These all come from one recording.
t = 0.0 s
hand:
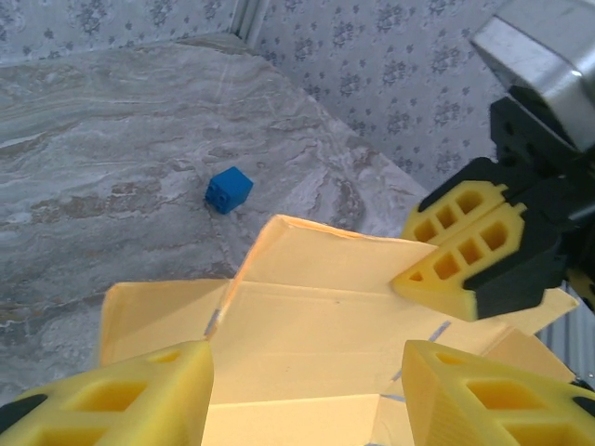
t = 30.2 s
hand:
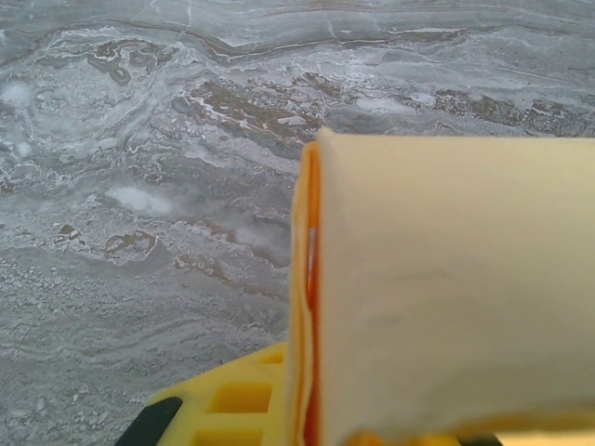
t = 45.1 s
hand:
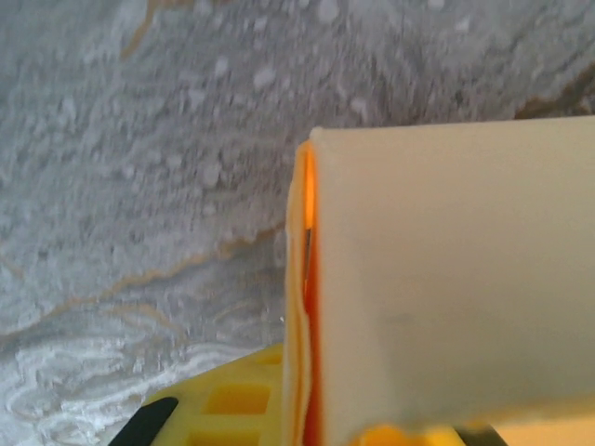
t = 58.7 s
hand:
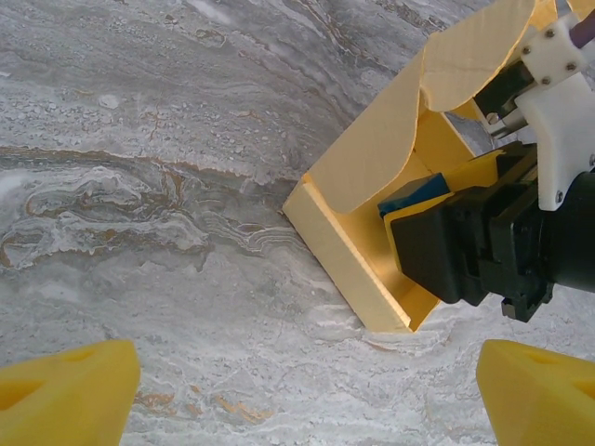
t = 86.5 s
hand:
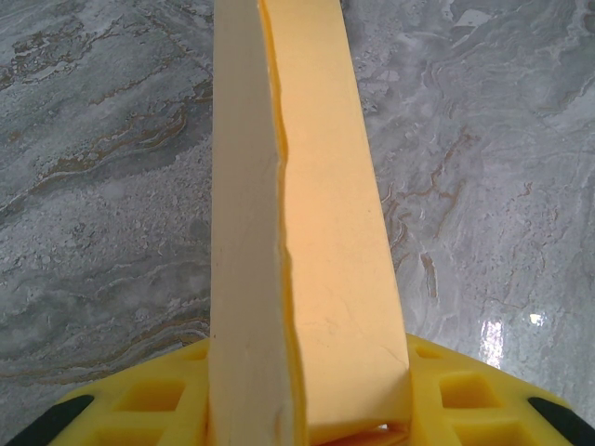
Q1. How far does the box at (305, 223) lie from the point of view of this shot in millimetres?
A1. Around 72 mm

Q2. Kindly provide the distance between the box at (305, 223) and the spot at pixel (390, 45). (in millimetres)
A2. Around 254 mm

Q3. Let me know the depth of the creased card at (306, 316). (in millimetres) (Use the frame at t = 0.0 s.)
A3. Around 168 mm

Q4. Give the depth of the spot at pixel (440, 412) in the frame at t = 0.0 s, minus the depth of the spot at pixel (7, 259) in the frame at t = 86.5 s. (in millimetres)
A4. -109 mm

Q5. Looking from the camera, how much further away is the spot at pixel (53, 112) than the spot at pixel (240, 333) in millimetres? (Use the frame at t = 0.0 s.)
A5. Around 239 mm

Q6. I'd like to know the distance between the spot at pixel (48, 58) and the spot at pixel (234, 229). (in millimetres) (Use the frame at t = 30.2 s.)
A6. Around 177 mm

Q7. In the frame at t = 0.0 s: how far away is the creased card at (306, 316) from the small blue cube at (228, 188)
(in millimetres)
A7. Around 251 mm

